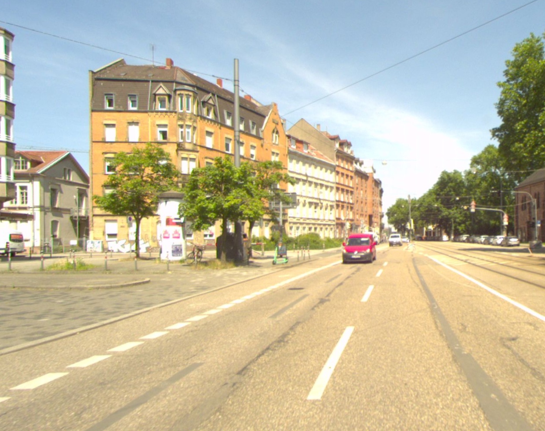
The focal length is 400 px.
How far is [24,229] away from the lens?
49.8 metres

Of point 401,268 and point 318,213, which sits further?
point 318,213

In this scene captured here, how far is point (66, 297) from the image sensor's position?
13766 mm

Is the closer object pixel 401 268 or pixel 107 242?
pixel 401 268

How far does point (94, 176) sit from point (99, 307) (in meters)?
39.5

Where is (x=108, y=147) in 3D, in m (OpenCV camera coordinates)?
(-15.93, -6.92, 48.54)

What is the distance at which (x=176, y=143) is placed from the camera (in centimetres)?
4715

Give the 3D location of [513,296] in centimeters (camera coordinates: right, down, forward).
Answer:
(625, 208, 900)

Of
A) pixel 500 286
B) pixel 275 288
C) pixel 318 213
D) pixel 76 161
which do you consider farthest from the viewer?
pixel 318 213

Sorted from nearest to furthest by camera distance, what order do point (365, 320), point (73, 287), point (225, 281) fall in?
point (365, 320) → point (73, 287) → point (225, 281)

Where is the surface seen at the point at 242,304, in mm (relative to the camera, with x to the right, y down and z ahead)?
(-628, 2334, 10822)

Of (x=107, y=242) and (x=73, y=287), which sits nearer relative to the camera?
(x=73, y=287)

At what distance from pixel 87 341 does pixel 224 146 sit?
145 feet

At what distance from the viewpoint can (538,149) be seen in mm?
28030

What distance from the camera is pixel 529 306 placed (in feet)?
25.2

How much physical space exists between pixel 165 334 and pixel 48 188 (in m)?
47.4

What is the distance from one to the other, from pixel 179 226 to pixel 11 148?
14.9 m

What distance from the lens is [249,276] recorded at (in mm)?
18615

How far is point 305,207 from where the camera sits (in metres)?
65.3

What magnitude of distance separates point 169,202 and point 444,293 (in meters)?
18.0

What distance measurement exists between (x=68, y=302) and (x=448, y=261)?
18.1m

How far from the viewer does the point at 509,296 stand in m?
9.15

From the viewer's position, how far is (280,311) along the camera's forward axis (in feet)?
30.5
